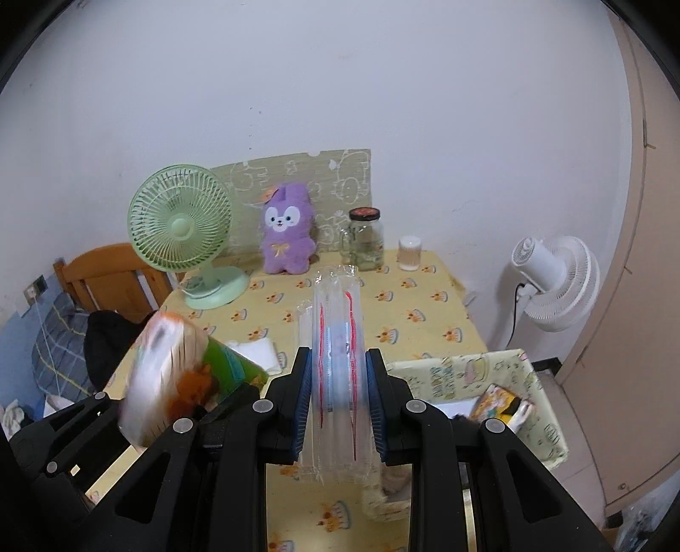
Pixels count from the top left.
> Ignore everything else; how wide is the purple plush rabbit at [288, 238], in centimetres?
12.4 cm
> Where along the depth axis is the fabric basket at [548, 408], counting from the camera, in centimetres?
18.4 cm
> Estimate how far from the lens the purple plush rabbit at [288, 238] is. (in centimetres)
60.5 cm
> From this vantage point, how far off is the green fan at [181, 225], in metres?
0.400 m
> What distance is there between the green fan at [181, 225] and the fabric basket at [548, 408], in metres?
0.593 m
